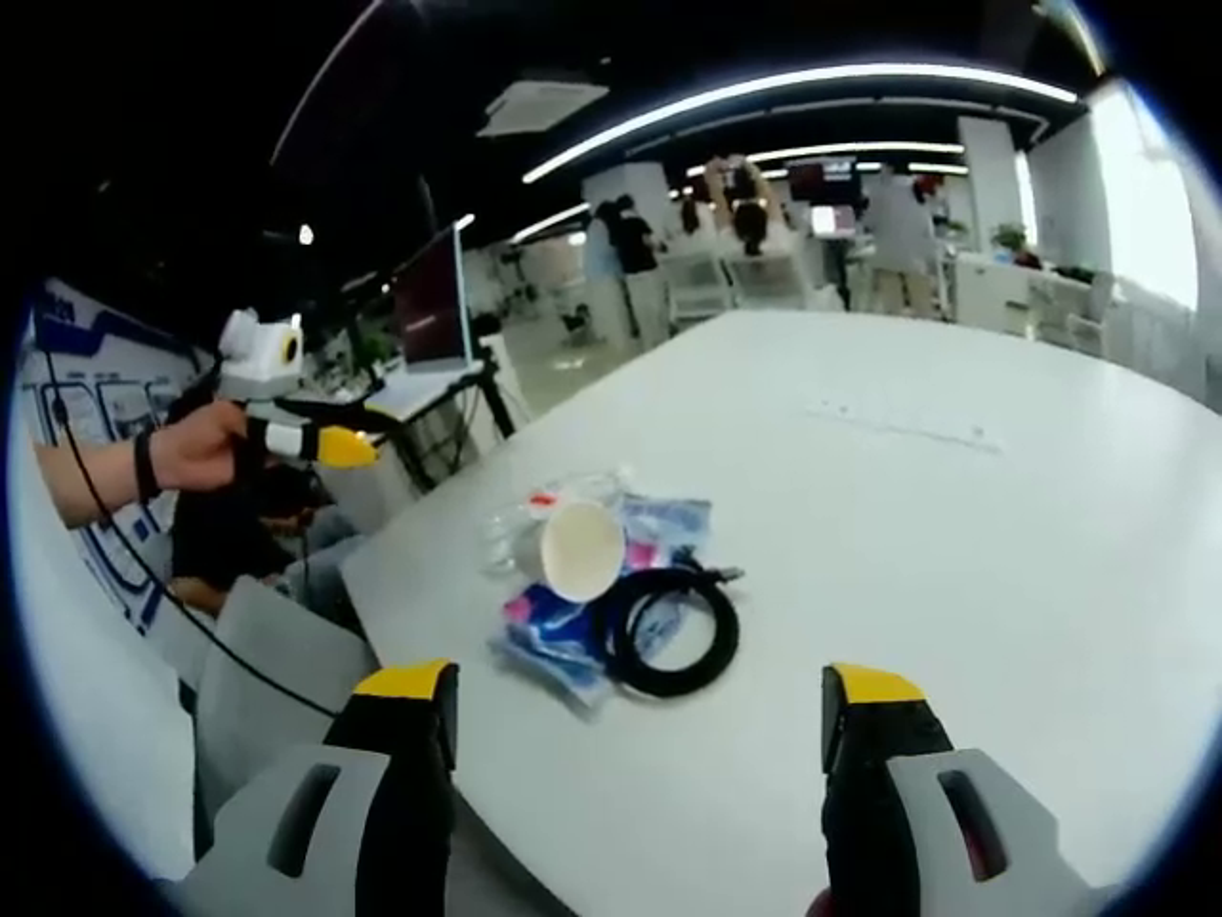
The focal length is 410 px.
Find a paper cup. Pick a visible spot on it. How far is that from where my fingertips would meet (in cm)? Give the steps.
Where the fingertips would meet: pixel (661, 642), depth ~ 12.8 cm
Paper cup: pixel (569, 553), depth ~ 28.0 cm
Ahead = object depth - fingertip depth = 28.0 - 12.8 = 15.2 cm
Right of the fingertips ~ -5.2 cm
Down from the fingertips ~ -0.2 cm
Straight-line distance = sqrt(ahead**2 + right**2 + down**2) = sqrt(15.2**2 + (-5.2)**2 + (-0.2)**2) = 16.1 cm
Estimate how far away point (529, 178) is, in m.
3.963
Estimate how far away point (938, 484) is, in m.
0.329
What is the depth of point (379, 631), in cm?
35.9
